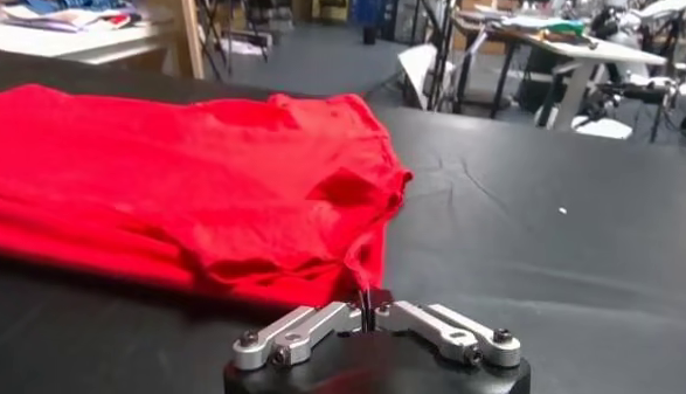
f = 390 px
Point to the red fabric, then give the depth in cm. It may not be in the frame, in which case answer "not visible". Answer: column 203, row 181, 33cm
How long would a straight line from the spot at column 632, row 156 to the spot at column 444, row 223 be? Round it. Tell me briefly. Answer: Straight line: 34cm.
